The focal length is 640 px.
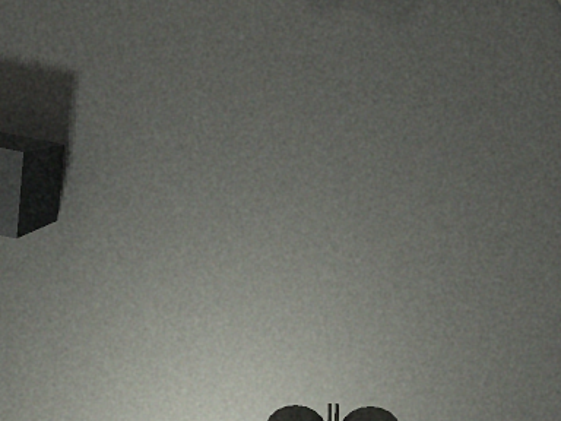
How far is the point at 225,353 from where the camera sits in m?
0.250

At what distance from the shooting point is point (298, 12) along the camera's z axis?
0.223 metres

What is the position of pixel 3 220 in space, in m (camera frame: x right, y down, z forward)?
(-0.091, 0.003, 0.219)

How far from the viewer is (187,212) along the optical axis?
24.1 cm

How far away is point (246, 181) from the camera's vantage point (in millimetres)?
236

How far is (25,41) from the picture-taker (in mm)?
237

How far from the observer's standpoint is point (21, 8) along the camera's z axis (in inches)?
9.24

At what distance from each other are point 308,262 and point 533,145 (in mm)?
91

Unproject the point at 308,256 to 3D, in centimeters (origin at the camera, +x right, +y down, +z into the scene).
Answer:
(1.1, 1.7, 23.8)

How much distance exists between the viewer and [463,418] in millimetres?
243

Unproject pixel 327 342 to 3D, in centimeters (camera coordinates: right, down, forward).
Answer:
(1.8, 5.1, 24.4)

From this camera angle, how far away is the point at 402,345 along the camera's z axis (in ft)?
0.788

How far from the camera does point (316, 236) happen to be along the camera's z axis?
0.776 feet
